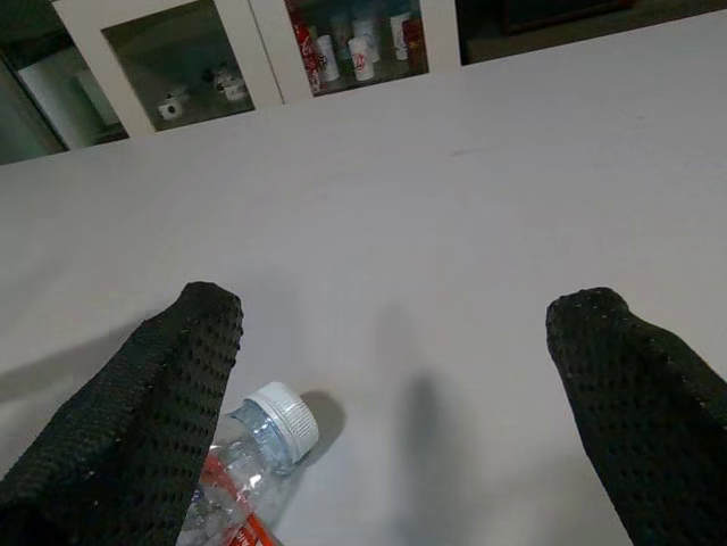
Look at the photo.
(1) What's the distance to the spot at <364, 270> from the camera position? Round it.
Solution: 25 cm
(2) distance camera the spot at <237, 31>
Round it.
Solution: 83 cm
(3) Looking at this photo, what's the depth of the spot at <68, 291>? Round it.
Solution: 31 cm
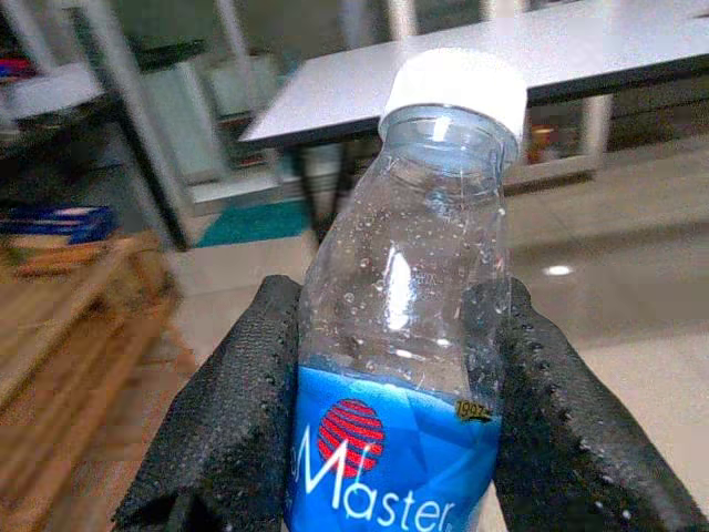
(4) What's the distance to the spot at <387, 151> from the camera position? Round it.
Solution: 9 cm
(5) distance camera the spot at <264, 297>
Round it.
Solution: 8 cm
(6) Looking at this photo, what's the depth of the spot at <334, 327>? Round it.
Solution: 7 cm
